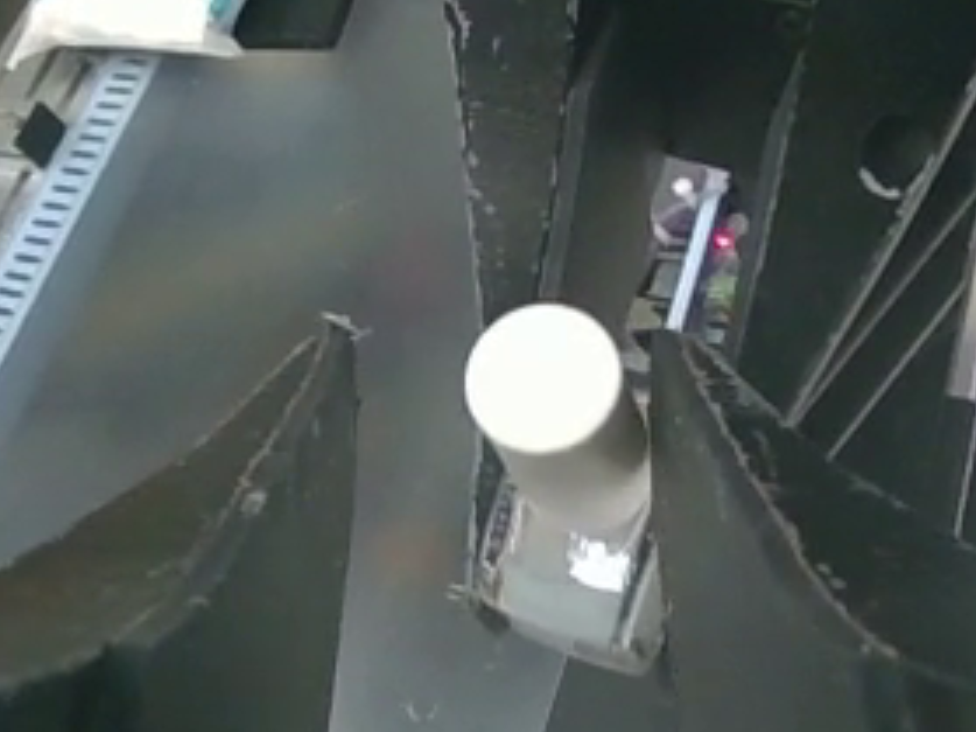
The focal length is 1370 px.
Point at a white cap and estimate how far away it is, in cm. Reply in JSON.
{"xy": [547, 383], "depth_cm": 13.3}
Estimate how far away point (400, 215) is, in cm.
64.4
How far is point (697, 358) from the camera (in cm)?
13.5
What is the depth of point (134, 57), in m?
0.768
